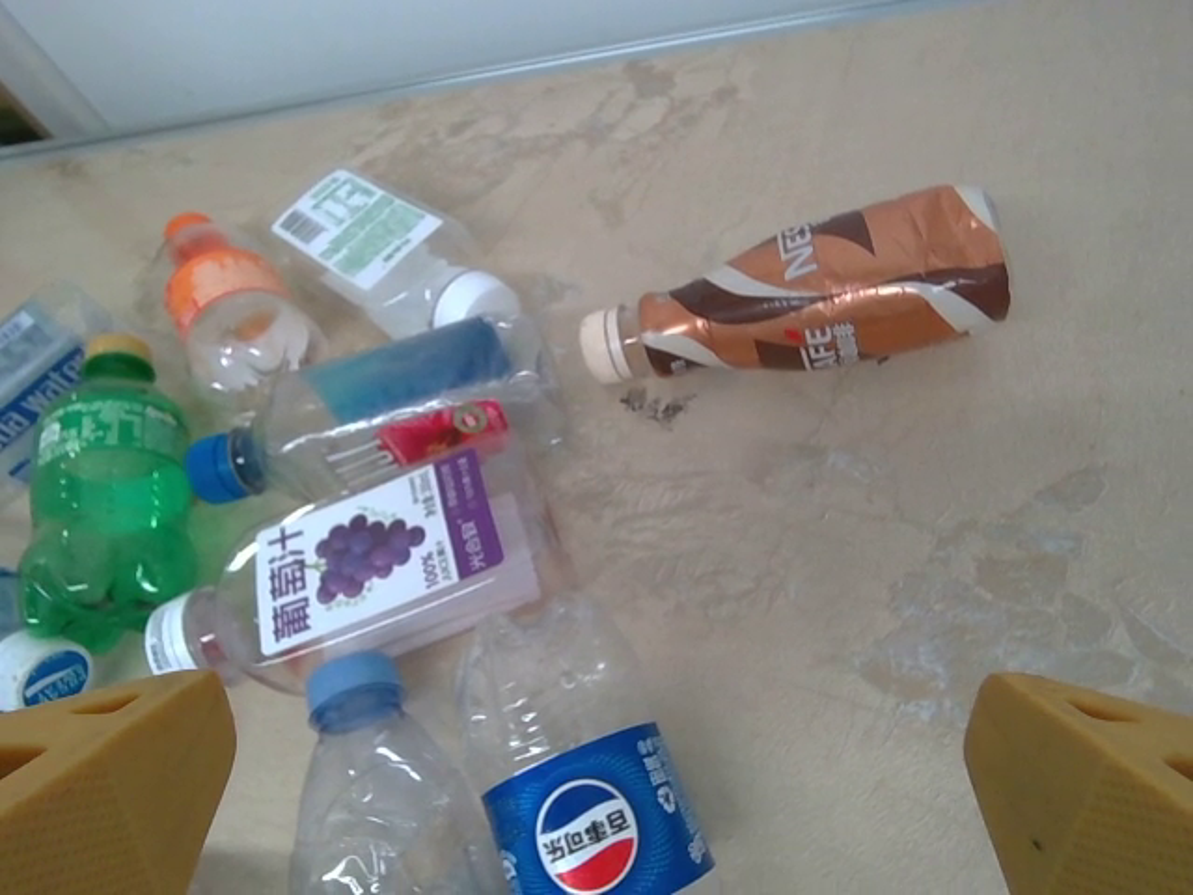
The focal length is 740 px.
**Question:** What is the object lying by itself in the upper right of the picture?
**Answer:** A Nescafé coffee bottle

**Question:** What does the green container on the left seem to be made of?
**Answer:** Clear green plastic

**Question:** Edge to edge, how wide is the brown coffee bottle @ (821,299) (inches)? Roughly is fine.
**Answer:** 2

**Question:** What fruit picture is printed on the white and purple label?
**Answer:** The label shows a bunch of purple grapes.

**Question:** How much length does the brown coffee bottle @ (821,299) have (inches)? Roughly is fine.
**Answer:** 6

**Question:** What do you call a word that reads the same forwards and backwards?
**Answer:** A palindrome

